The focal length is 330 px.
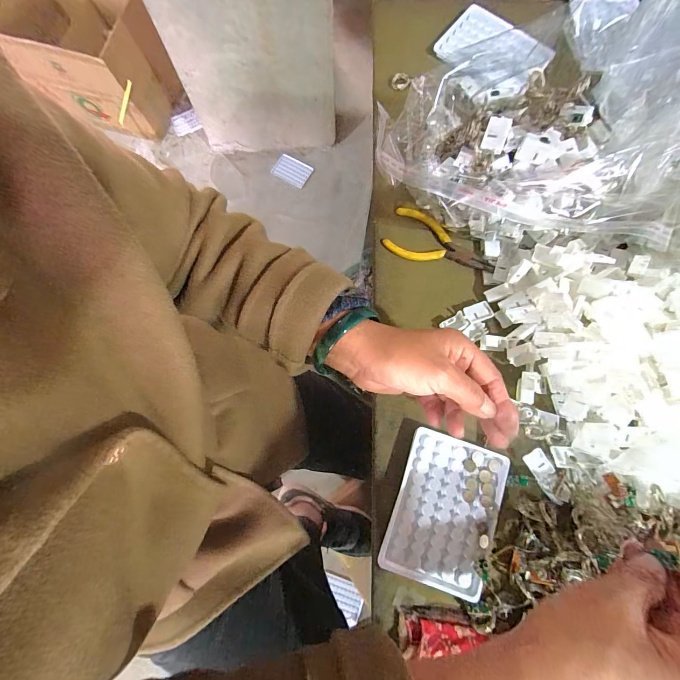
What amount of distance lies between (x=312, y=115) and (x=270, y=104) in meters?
0.13

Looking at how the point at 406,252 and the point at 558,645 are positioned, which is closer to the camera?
the point at 558,645

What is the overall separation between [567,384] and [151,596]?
39.1cm

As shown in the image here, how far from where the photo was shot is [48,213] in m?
0.15

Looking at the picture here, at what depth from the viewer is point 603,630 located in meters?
0.19

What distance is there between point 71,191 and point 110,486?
0.513ft

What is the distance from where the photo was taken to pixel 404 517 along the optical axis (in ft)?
1.02

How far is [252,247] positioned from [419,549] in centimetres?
30.8

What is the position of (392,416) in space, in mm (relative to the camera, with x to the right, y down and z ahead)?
(55, 79, 346)

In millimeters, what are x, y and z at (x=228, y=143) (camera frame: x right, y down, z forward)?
(-384, -674, 1147)

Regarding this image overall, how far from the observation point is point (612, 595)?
0.20 m

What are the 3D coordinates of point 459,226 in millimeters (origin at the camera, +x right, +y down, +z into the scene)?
(132, -126, 371)

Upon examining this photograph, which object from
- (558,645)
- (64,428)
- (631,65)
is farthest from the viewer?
(631,65)

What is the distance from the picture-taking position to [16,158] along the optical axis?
0.14 m

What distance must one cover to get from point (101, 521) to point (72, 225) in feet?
0.50

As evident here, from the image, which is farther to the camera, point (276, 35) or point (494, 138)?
point (276, 35)

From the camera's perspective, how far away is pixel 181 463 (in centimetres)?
22.1

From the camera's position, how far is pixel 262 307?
0.27m

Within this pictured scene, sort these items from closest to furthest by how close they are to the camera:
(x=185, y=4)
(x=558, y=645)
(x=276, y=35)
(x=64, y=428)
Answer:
1. (x=64, y=428)
2. (x=558, y=645)
3. (x=185, y=4)
4. (x=276, y=35)

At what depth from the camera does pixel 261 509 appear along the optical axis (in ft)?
1.20

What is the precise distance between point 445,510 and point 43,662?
0.935ft

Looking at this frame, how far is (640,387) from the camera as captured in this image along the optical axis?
0.29 m

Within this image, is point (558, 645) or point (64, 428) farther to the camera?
point (558, 645)
